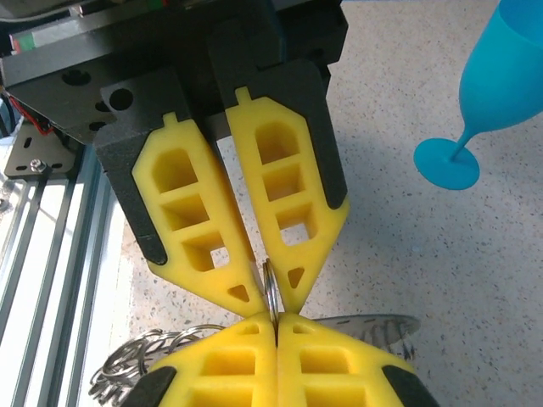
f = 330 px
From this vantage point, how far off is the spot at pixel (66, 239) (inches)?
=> Depth: 12.3 in.
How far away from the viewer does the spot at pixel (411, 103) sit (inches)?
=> Around 17.0 in.
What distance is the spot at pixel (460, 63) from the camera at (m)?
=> 0.481 m or so.
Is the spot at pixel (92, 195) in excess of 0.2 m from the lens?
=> yes
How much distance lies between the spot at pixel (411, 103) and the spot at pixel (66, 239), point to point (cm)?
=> 43.0 cm
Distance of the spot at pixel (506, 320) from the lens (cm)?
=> Somewhere near 29.0 cm.
